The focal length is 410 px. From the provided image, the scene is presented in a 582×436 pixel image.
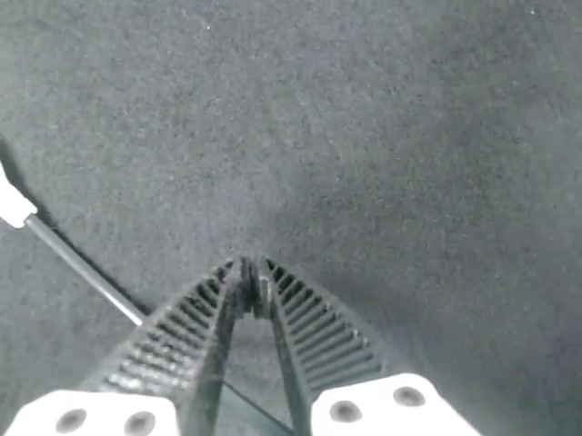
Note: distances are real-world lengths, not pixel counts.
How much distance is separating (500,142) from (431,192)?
32 millimetres

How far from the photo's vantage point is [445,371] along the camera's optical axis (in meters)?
0.147

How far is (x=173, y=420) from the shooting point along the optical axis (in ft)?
0.224

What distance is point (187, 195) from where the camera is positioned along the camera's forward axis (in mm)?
157

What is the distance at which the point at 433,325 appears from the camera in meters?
0.149

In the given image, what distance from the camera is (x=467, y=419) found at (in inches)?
5.70

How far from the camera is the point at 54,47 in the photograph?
0.165m

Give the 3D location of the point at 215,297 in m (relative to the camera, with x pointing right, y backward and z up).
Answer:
(-0.019, -0.110, -0.023)

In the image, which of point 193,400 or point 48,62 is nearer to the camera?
point 193,400

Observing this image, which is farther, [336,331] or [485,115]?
[485,115]

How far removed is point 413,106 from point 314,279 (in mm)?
75

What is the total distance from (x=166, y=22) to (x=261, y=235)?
9.3 centimetres

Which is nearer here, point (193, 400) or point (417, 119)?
point (193, 400)

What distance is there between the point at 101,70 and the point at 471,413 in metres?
0.188

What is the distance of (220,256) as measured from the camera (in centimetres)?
15.4

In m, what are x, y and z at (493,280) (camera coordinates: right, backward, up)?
(0.075, -0.150, -0.025)

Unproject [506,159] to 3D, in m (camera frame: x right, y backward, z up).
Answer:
(0.082, -0.154, 0.020)

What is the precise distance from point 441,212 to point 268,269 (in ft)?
0.239

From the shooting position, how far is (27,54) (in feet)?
0.542

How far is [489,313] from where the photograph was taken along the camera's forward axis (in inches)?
5.85

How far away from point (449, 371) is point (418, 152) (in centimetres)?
8.0
